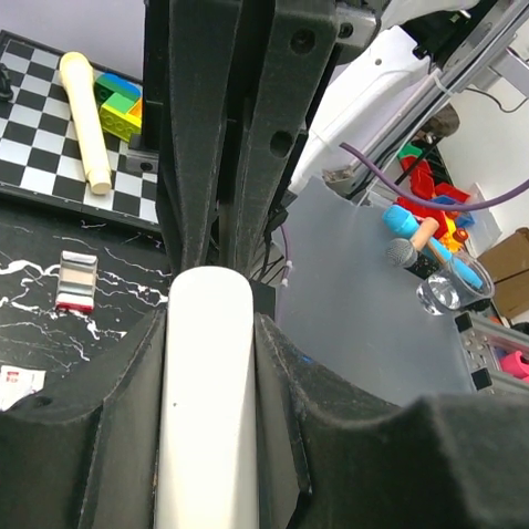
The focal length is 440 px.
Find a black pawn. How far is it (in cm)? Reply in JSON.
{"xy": [2, 91], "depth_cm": 55.8}
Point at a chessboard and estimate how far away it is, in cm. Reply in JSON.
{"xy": [14, 149], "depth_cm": 52.6}
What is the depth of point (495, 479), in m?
0.030
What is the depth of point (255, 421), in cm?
12.4
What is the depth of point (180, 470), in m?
0.112
